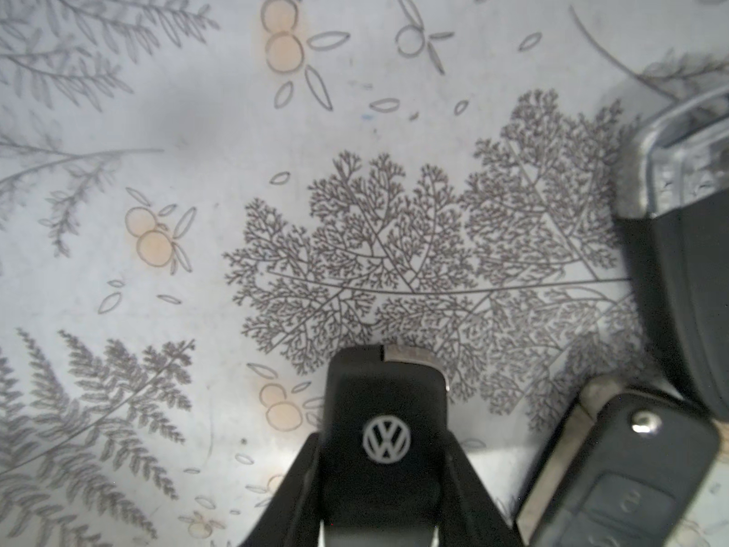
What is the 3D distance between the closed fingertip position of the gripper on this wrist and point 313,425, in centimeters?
2.3

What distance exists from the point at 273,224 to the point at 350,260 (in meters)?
0.023

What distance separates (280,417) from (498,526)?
0.066m

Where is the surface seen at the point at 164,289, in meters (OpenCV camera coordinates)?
(-0.058, 0.004, 0.093)

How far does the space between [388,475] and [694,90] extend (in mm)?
121

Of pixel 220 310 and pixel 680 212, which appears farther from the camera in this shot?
pixel 220 310

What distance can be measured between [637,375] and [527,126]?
76 mm

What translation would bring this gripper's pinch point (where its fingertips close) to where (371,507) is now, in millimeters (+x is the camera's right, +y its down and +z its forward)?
(-4, 8, -13)

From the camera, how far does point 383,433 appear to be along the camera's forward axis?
0.078 metres

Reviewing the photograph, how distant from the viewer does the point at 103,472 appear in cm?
10.7

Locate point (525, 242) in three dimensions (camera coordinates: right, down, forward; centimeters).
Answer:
(4.5, -0.8, 8.3)

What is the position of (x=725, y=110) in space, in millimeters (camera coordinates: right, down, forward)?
(81, -34, 64)

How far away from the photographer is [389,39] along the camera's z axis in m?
0.076

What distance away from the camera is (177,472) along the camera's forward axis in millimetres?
105

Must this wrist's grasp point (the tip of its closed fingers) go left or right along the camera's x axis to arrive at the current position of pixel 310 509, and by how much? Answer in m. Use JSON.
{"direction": "left", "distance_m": 0.018}

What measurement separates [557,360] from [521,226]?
0.040m

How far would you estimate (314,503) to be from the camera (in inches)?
3.03

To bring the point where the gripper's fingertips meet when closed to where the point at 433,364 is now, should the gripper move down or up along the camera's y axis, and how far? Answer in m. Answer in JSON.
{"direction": "up", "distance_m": 0.028}

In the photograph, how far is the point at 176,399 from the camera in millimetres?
100

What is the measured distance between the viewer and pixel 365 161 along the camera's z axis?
0.269 feet

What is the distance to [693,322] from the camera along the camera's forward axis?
7.1 cm

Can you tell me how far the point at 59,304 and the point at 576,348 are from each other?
6.07 inches

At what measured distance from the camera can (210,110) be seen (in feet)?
0.270
